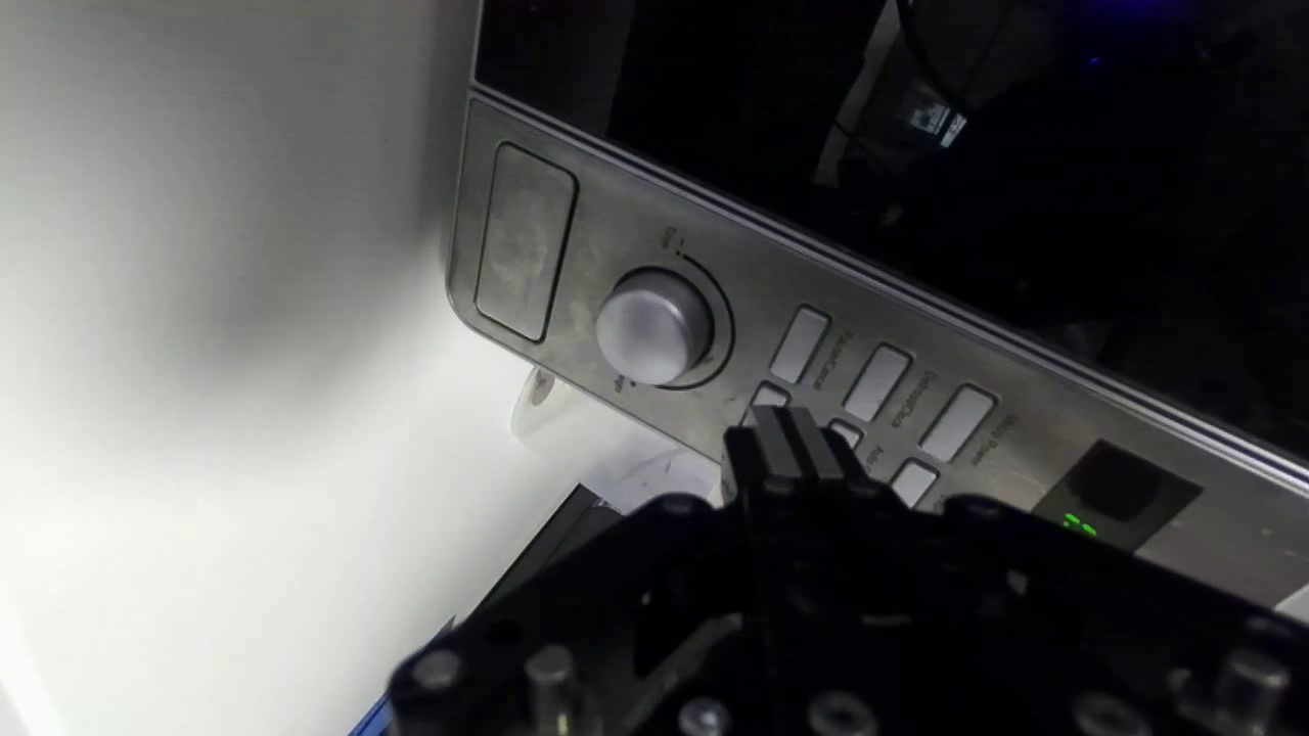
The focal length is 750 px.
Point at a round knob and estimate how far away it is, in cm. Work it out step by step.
Position in the image: (652, 328)
Endpoints: (618, 372), (690, 282)
Size in the image = √((690 - 618)² + (372 - 282)²) = 115 px
Physical size ≈ 3.4 cm
Distance from the camera = focal length · physical size / size in the image = 750 · 3.4 / 115 = 22.2 cm
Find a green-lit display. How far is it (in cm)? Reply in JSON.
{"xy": [1117, 495], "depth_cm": 17.8}
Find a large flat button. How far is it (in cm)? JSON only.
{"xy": [525, 244], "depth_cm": 22.6}
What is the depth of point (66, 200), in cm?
14.8
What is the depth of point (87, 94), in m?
0.14
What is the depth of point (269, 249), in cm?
20.2
